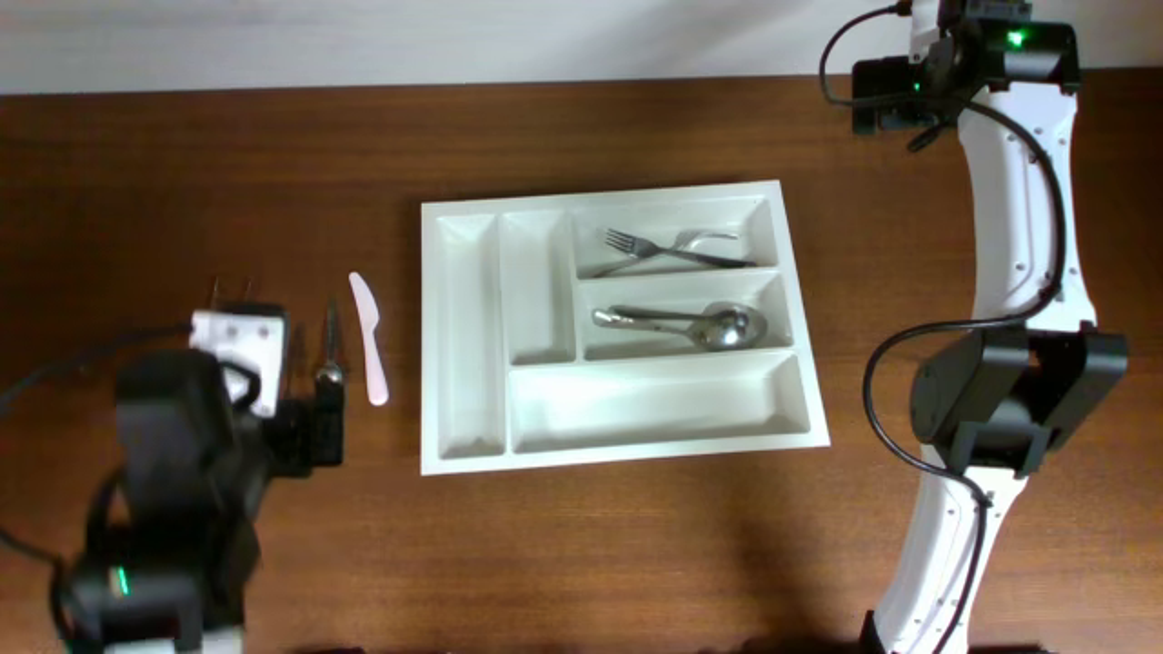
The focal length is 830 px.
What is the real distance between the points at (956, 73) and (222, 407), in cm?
54.9
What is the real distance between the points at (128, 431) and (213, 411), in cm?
4.6
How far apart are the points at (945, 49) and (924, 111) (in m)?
0.138
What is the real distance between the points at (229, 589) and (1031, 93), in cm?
59.4
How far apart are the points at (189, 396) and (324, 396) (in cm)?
15.7
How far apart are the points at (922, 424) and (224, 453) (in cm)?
47.5
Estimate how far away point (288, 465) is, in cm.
61.2
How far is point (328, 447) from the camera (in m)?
0.634
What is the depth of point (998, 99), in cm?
56.9
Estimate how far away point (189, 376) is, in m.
0.471
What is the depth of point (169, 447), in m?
0.461
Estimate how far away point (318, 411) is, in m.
0.628
